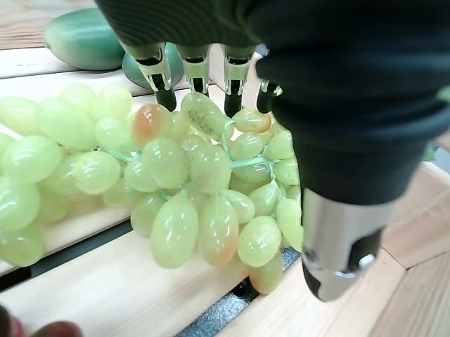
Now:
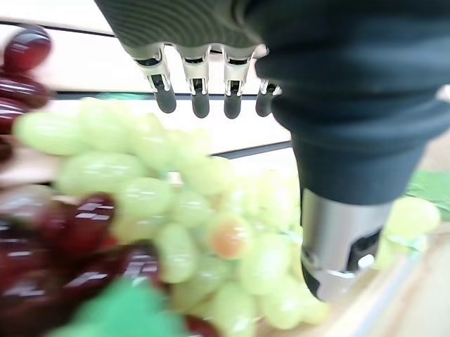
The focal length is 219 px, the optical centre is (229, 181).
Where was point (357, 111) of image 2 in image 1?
on the gripper
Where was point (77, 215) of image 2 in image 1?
out of view
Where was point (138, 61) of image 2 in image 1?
on the gripper
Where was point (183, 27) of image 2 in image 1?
on the gripper
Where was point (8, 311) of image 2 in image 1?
out of view
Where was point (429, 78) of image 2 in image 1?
on the gripper
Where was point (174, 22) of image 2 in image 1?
on the gripper
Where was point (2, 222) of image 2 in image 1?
out of view
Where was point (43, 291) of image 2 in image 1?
out of view
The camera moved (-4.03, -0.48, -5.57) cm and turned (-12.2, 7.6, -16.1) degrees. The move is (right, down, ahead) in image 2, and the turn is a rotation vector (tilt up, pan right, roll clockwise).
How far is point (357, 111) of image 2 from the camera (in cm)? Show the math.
Same point in image 1: it moves with the camera, so can't triangulate
Estimated depth ~ 4.9 cm
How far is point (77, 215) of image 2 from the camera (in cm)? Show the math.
Same point in image 1: out of view, so can't triangulate
Estimated depth ~ 10.8 cm
